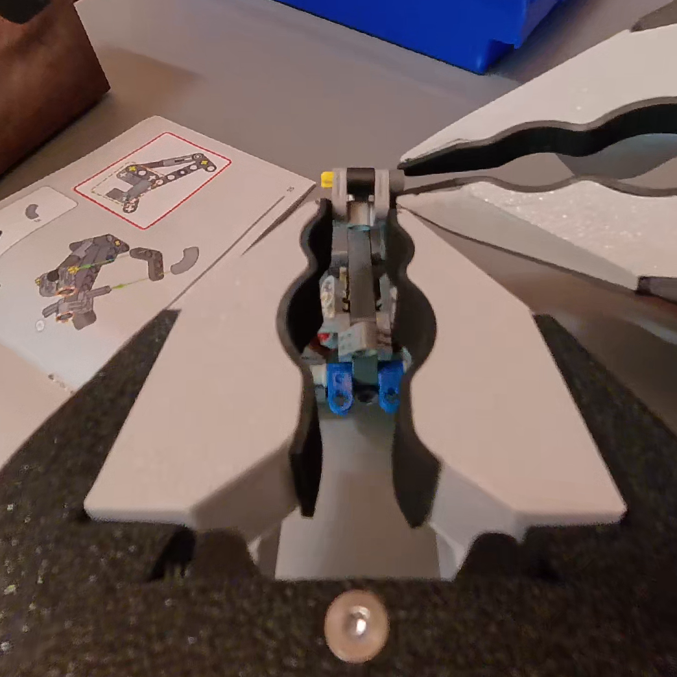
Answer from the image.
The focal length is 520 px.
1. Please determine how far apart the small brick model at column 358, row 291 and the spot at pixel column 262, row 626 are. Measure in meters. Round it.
0.11
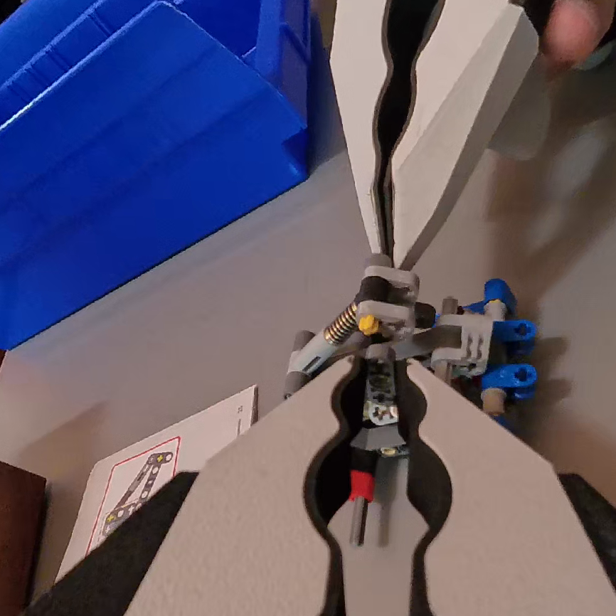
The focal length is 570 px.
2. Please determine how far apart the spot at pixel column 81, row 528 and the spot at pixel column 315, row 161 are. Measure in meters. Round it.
0.22
